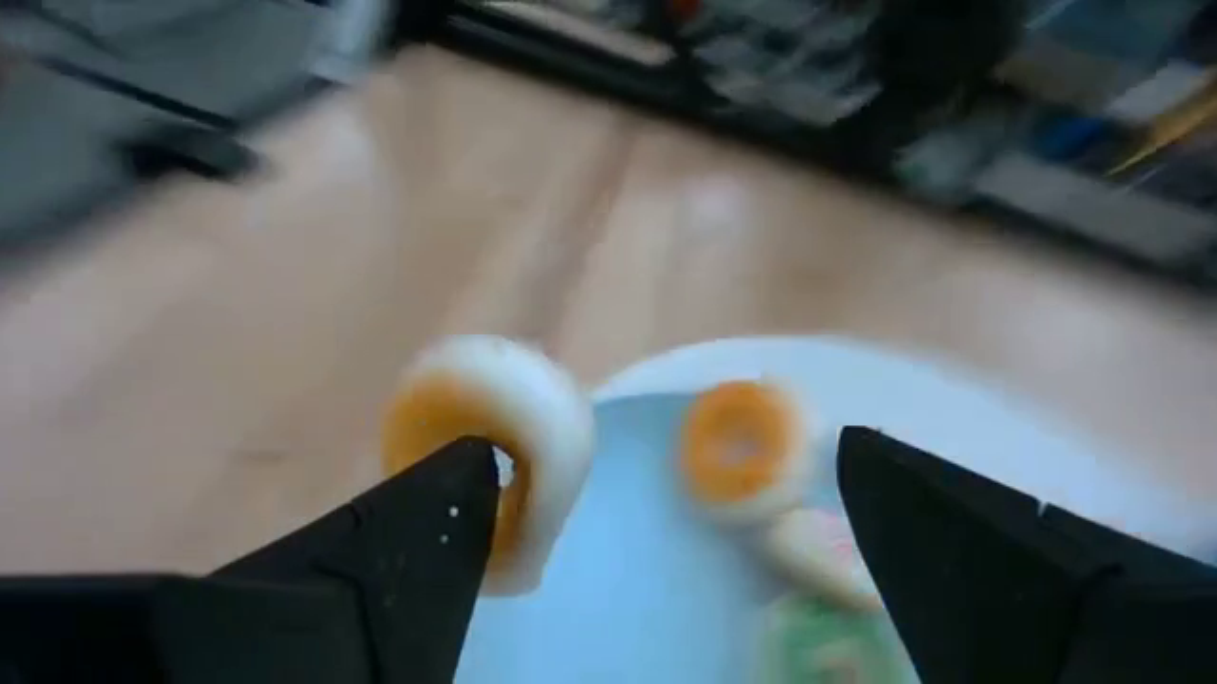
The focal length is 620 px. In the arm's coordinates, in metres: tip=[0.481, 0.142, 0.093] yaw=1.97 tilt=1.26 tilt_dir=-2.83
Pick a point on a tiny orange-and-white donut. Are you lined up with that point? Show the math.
Tiny orange-and-white donut: pixel (552, 428)
Spot straight below the gripper: (568, 657)
Error right in the image: about -0.021 m
Error up in the image: about 0.002 m
Image right, in the arm's axes = (cos(yaw), sin(yaw)) = (cos(1.97), sin(1.97)) = (-0.389, 0.921)
Image up, in the arm's axes = (-sin(yaw), cos(yaw)) = (-0.921, -0.389)
Move = error right * image right + error up * image up = -0.021 * (-0.389, 0.921) + 0.002 * (-0.921, -0.389) = (0.006, -0.020) m
Goal = tip + move = (0.481, 0.142) + (0.006, -0.020) = (0.487, 0.122) m
Distance to move = sqrt(0.006^2 + (-0.020)^2) = 0.021 m
Lined up (within 0.02 m)? 0.021 >= 0.02, so no
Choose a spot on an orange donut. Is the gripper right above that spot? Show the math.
Orange donut: pixel (740, 441)
Spot straight below the gripper: (568, 657)
Error right in the image: about 0.049 m
Error up in the image: about 0.064 m
Image right, in the arm's axes = (cos(yaw), sin(yaw)) = (cos(1.97), sin(1.97)) = (-0.389, 0.921)
Image up, in the arm's axes = (-sin(yaw), cos(yaw)) = (-0.921, -0.389)
Move = error right * image right + error up * image up = 0.049 * (-0.389, 0.921) + 0.064 * (-0.921, -0.389) = (-0.078, 0.020) m
Goal = tip + move = (0.481, 0.142) + (-0.078, 0.020) = (0.403, 0.162) m
Distance to move = sqrt((-0.078)^2 + 0.020^2) = 0.081 m
Lined up (within 0.02 m)? 0.081 >= 0.02, so no
